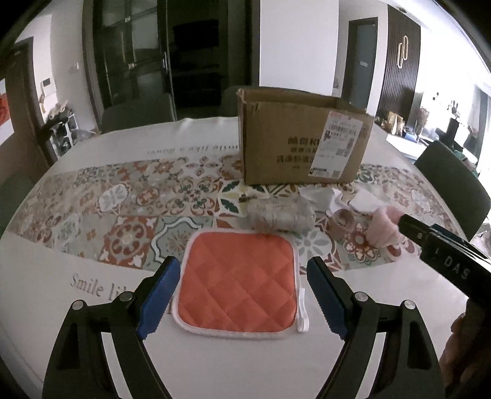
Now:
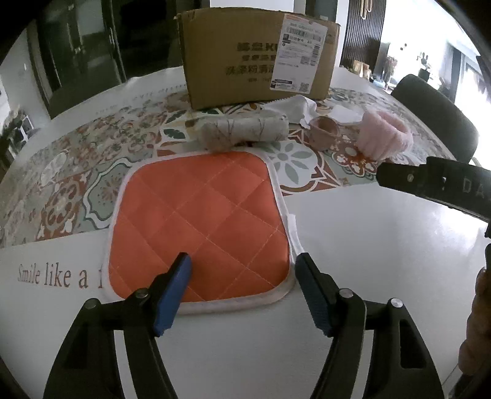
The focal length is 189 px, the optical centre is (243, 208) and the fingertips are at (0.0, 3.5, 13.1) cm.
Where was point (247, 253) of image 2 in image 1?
[271, 308]
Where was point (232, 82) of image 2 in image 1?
[280, 168]
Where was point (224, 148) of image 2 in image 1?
[266, 232]
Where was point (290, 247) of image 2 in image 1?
[297, 308]
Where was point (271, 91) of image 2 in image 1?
[309, 177]
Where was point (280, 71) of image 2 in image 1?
[318, 161]
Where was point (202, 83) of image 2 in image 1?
[257, 167]
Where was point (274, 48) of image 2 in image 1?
[317, 142]
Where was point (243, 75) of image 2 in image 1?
[289, 163]
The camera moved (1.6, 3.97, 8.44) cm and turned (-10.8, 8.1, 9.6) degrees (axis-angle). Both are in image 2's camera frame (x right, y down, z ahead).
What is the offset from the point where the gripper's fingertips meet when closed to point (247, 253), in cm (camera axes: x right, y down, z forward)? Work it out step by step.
Match in image 1: (271, 308)
Lens distortion: too large to triangulate
Depth by eye ≈ 12.5 cm
Right of the camera = (x - centre x) × depth / focal length = (247 - 243) × 12.5 / 189 = 0.3 cm
Down from the camera = (y - centre y) × depth / focal length = (253 - 208) × 12.5 / 189 = 3.0 cm
From the fingertips = (right, down, depth) - fingertips = (0.3, 3.0, 12.5) - (0.0, 3.5, 13.1) = (0.3, -0.5, -0.6) cm
Is that point where the fingertips would close? yes
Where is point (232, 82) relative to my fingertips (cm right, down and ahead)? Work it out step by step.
Match in image 1: (280, 168)
Lens distortion: too large to triangulate
Depth by eye ≈ 21.8 cm
Right of the camera ≈ -1.5 cm
Down from the camera ≈ -17.3 cm
From the fingertips = (right, down, depth) - fingertips = (-1.5, -17.3, 21.8) - (0.0, 3.5, 13.1) = (-1.5, -20.8, 8.7) cm
Is that point where the fingertips would close? no
